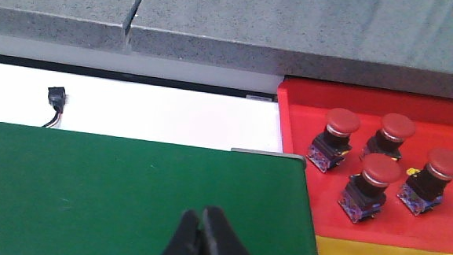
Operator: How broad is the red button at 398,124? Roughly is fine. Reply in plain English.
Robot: Maybe 3 centimetres.
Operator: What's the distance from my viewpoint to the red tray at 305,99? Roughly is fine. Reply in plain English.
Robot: Depth: 56 centimetres.
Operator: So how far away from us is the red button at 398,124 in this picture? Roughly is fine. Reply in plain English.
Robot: Around 44 centimetres.
